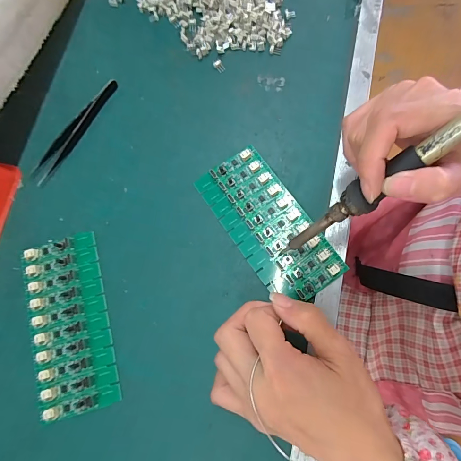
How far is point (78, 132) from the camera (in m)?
0.282
